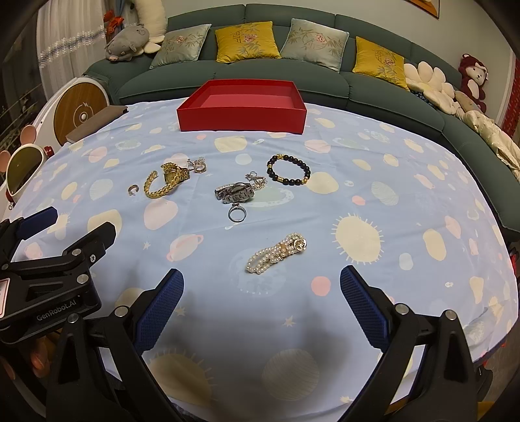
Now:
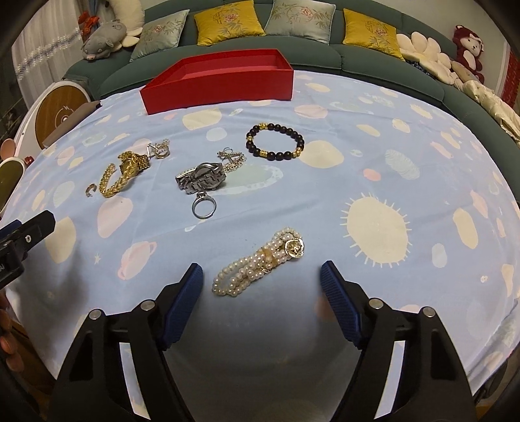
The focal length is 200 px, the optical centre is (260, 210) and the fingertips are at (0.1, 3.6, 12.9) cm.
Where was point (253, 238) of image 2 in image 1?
[271, 238]
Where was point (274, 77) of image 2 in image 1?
[290, 114]
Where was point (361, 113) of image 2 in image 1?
[358, 149]
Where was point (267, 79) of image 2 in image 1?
[284, 115]
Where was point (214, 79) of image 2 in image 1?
[242, 111]
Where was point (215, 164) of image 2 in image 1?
[247, 184]
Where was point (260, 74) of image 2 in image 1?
[280, 111]
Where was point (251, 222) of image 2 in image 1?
[270, 227]
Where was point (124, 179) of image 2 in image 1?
[171, 185]
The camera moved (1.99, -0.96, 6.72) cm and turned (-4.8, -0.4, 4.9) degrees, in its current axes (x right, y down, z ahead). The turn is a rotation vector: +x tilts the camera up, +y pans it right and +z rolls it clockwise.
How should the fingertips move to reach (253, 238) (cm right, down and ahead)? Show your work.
Same point in image 1: (271, 238)
Lens distortion: small
Without the rotation = (271, 238) rotated by (4.8, 0.4, -4.9) degrees = (274, 220)
Disparity in x = 274 − 253 = 21 px
Pixels from centre = 274 − 260 = 14 px
Depth = (focal length × move right − pixels from centre × move ahead) / disparity = (200 × 1.99 − 14 × 6.72) / 21 = (398 − 94.08) / 21 = 303.92 / 21 = 14.5 cm
Right of the camera = (x − centre x) × depth / focal length = (253 − 260) × 14.5 / 200 = -0.5 cm
Down from the camera = (y − centre y) × depth / focal length = (238 − 210) × 14.5 / 200 = 2.0 cm
From the fingertips = (right, down, depth) − fingertips = (-0.5, 2.0, 14.5) − (0.1, 3.6, 12.9) = (-0.6, -1.6, 1.6) cm
Between the fingers? no
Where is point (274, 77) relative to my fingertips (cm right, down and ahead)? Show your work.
Same point in image 1: (290, 114)
Lens distortion: too large to triangulate
Depth ≈ 23.4 cm
Right of the camera ≈ 1.9 cm
Down from the camera ≈ -18.6 cm
From the fingertips = (right, down, depth) − fingertips = (1.9, -18.6, 23.4) − (0.1, 3.6, 12.9) = (1.8, -22.2, 10.5) cm
Between the fingers? no
